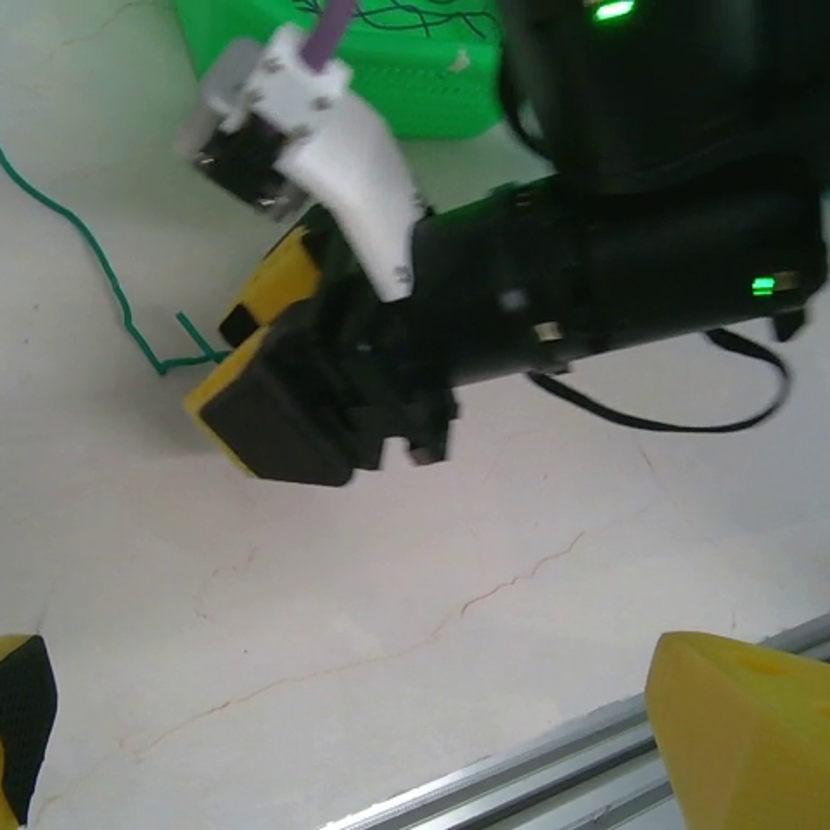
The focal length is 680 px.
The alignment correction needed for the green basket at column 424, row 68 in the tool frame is 3.6 cm right and 8.1 cm up.
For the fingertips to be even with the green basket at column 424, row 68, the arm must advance 27.8 cm.
